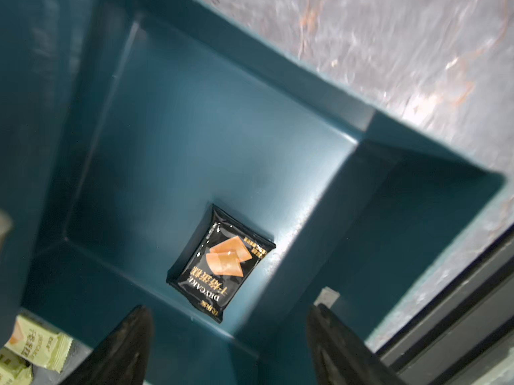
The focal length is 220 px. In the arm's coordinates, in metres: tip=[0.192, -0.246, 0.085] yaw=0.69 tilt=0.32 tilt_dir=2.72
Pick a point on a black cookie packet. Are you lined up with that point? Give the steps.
Black cookie packet: pixel (227, 255)
Spot straight below the gripper: (242, 247)
Gap right in the image: about -0.010 m
Gap up in the image: about -0.006 m
Image right, in the arm's axes = (cos(yaw), sin(yaw)) = (cos(0.69), sin(0.69)) = (0.771, 0.637)
Image up, in the arm's axes = (-sin(yaw), cos(yaw)) = (-0.637, 0.771)
Move = gap right * image right + gap up * image up = -0.010 * (0.771, 0.637) + (-0.006) * (-0.637, 0.771) = (-0.004, -0.011) m
Target = tip + move = (0.192, -0.246) + (-0.004, -0.011) = (0.188, -0.257) m
Length of the move = sqrt((-0.004)^2 + (-0.011)^2) = 0.012 m
Lined up (within 0.02 m)? 0.012 < 0.02, so yes
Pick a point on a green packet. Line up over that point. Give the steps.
Green packet: pixel (41, 345)
Spot straight below the gripper: (242, 247)
Gap right in the image: about -0.191 m
Gap up in the image: about -0.106 m
Image right, in the arm's axes = (cos(yaw), sin(yaw)) = (cos(0.69), sin(0.69)) = (0.771, 0.637)
Image up, in the arm's axes = (-sin(yaw), cos(yaw)) = (-0.637, 0.771)
Move = gap right * image right + gap up * image up = -0.191 * (0.771, 0.637) + (-0.106) * (-0.637, 0.771) = (-0.080, -0.203) m
Target = tip + move = (0.192, -0.246) + (-0.080, -0.203) = (0.112, -0.449) m
Length of the move = sqrt((-0.080)^2 + (-0.203)^2) = 0.218 m
Lined up before the move (within 0.02 m)? 0.218 >= 0.02, so no
